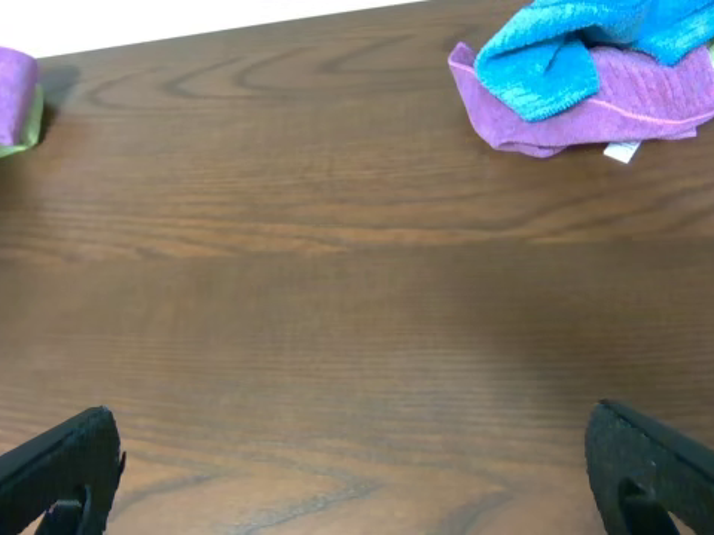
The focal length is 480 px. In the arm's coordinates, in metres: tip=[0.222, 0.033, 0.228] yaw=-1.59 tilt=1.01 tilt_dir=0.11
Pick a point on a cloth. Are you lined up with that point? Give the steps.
Cloth: at (536, 69)
Spot straight below the gripper: (423, 531)
Offset right in the image ≈ 0.119 m
Offset up in the image ≈ 0.310 m
Image right, in the arm's axes = (cos(yaw), sin(yaw)) = (cos(-1.59), sin(-1.59)) = (-0.019, -1.000)
Image up, in the arm's axes = (-sin(yaw), cos(yaw)) = (1.000, -0.019)
Move = offset right × image right + offset up × image up = 0.119 × (-0.019, -1.000) + 0.310 × (1.000, -0.019) = (0.308, -0.125) m
Target = tip + move = (0.222, 0.033) + (0.308, -0.125) = (0.530, -0.092) m
Distance to move = √(0.308² + (-0.125)²) = 0.332 m
Lined up (within 0.02 m)? 0.332 ≥ 0.02, so no
